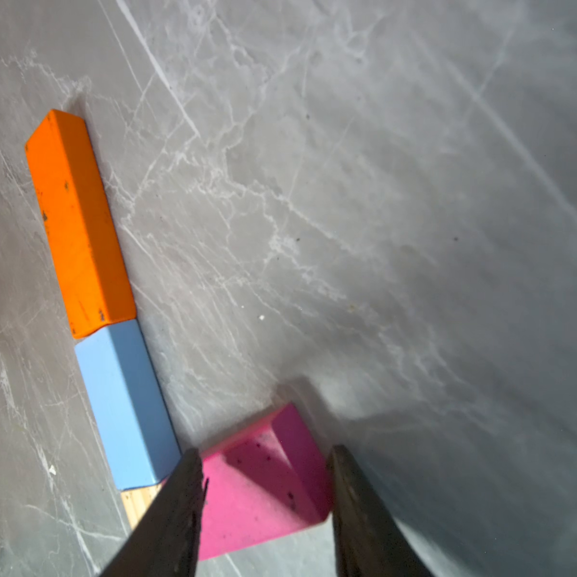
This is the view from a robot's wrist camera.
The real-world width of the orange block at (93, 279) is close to 3.0 cm.
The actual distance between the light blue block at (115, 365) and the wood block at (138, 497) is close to 5.0 cm.
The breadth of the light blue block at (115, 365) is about 3.0 cm.
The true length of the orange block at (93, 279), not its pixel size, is 8.8 cm.
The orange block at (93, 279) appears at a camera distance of 13.1 cm.
